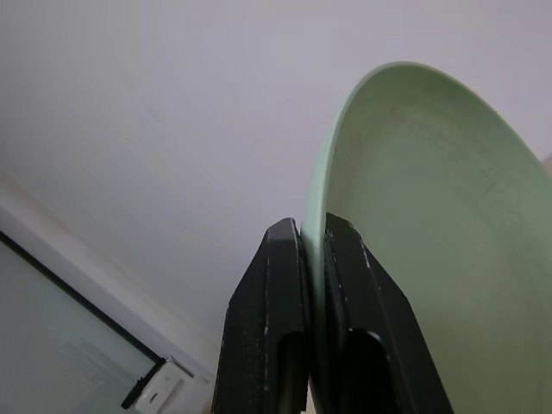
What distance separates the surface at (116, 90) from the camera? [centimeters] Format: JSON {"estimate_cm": 87.1}
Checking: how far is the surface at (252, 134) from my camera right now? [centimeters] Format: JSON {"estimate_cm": 77.8}
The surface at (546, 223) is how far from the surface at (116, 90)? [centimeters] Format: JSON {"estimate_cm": 93.3}
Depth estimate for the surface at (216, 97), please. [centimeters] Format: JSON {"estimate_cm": 76.5}
